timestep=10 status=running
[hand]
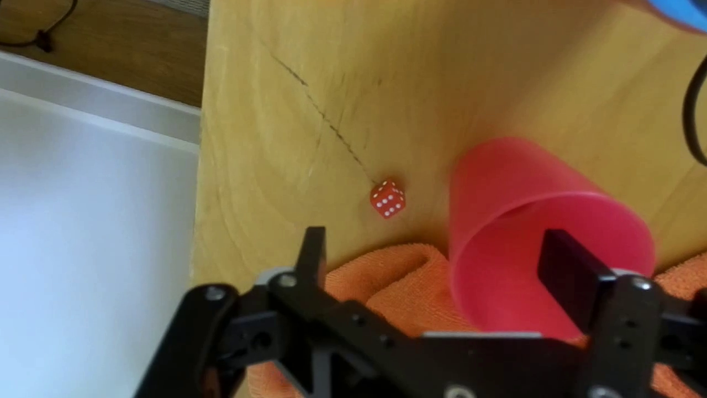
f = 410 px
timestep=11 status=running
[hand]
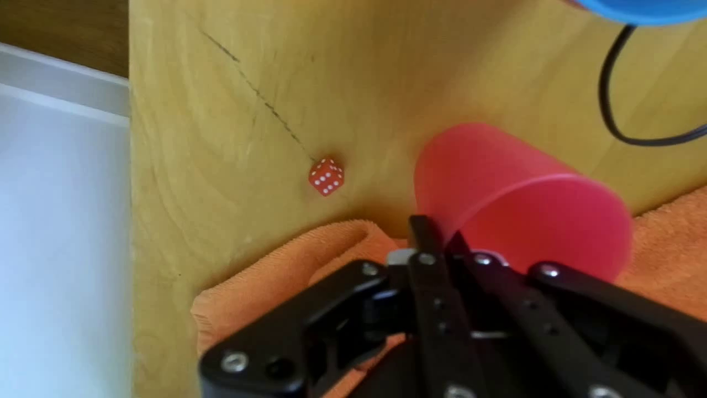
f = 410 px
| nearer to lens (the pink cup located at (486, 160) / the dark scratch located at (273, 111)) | the pink cup |
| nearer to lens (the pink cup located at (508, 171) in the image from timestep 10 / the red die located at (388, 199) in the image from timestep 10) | the pink cup |
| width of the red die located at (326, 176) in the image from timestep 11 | 2 cm |
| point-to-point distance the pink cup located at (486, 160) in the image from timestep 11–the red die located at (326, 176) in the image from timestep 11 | 10 cm |
